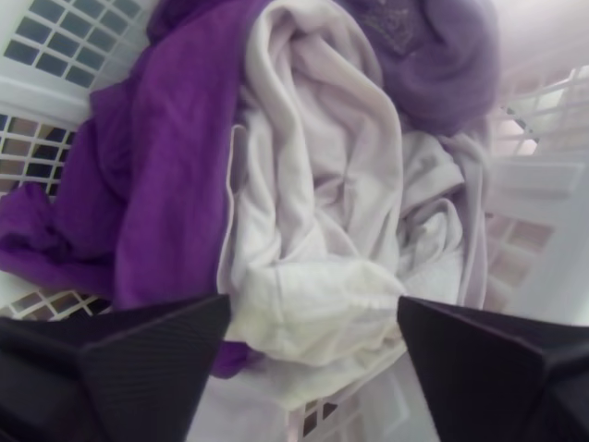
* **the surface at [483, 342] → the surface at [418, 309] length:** 34 mm
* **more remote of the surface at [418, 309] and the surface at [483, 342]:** The surface at [418, 309]
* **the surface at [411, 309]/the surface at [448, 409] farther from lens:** The surface at [411, 309]
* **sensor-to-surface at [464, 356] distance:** 66 mm
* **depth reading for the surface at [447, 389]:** 72 mm
